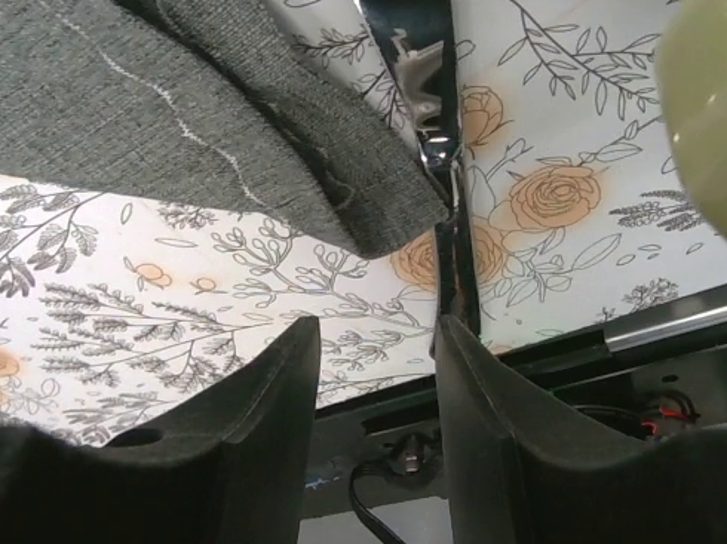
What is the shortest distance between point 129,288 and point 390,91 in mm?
132

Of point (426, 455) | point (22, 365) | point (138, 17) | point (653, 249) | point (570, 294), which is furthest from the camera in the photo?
point (426, 455)

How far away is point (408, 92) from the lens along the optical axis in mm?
146

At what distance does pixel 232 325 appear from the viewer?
0.24 metres

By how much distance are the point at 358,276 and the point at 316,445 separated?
6.02 inches

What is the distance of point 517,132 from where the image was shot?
0.513ft

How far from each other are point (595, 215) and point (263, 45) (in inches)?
4.35

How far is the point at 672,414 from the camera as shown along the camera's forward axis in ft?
0.86

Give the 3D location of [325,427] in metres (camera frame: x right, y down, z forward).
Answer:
(-0.020, 0.082, 0.309)

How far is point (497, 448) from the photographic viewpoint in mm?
70

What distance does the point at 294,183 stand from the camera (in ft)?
0.53

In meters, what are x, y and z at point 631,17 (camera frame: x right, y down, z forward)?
(0.061, -0.058, 0.129)

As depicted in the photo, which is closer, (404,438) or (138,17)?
(138,17)

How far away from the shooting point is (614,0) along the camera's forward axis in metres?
0.13

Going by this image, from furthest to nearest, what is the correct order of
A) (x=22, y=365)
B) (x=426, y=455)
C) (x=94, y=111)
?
(x=426, y=455)
(x=22, y=365)
(x=94, y=111)

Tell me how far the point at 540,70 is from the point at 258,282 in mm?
123

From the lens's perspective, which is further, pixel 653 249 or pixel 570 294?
pixel 570 294

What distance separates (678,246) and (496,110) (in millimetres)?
83

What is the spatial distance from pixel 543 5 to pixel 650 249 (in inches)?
3.78

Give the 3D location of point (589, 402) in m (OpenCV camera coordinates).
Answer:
(0.096, 0.056, 0.246)

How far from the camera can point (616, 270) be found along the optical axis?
0.646ft

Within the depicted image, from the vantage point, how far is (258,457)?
7.9 cm

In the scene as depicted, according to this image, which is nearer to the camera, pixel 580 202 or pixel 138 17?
pixel 138 17
